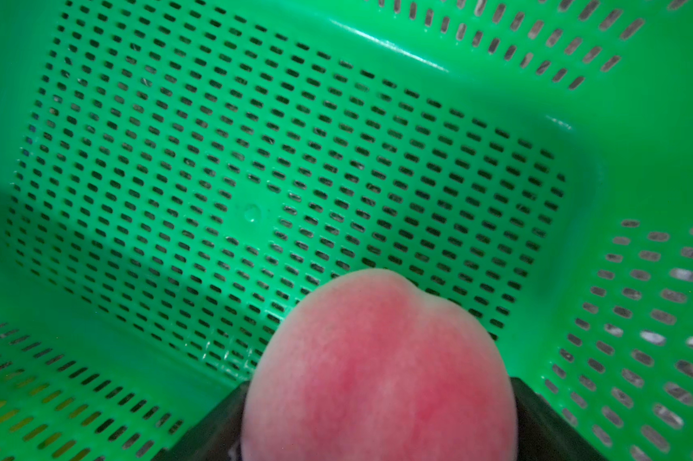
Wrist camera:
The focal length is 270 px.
Q: gripper to the green basket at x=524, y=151: go left or go right?
A: right
Q: Determine the axial distance between the fingertips and the green basket. Say it as you would aloud.
A: seventy millimetres
Q: Can you tell me the distance from the gripper's fingers to the peach? Say it as you would aloud.
A: thirty-six millimetres
Q: Looking at the wrist feed, should the fingers be moved up or down to point at the green basket?
A: up
